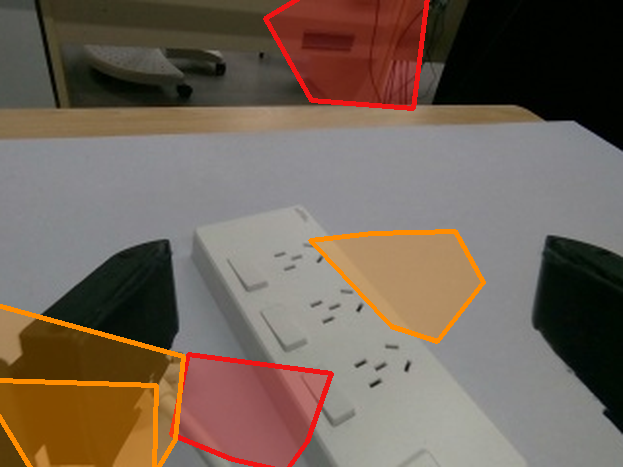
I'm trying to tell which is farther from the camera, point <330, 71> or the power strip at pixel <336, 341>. As for point <330, 71> and the power strip at pixel <336, 341>, the farther away is point <330, 71>.
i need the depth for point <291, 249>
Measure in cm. The scene depth at point <291, 249> is 28.1 cm.
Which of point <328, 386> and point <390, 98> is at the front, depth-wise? Looking at point <328, 386> and point <390, 98>, the camera sits closer to point <328, 386>.
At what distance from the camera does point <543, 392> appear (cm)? Along the camera's viewing axis, point <543, 392> is 26.5 cm out.
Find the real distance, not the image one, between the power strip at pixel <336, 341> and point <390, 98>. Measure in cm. The distance separating the power strip at pixel <336, 341> and point <390, 98> is roughly 172.7 cm.
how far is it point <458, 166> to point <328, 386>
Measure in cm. The distance from point <458, 166> to point <328, 386> is 34.7 cm.
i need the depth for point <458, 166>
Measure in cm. Point <458, 166> is at a depth of 47.8 cm.
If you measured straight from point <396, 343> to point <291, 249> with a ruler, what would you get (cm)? Measured in 3D, the distance from point <396, 343> to point <291, 249> is 9.0 cm.
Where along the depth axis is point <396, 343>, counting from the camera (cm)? Looking through the camera, point <396, 343> is about 23.9 cm away.
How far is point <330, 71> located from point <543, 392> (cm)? A straight line from point <330, 71> to point <543, 392> would be 194.9 cm long.
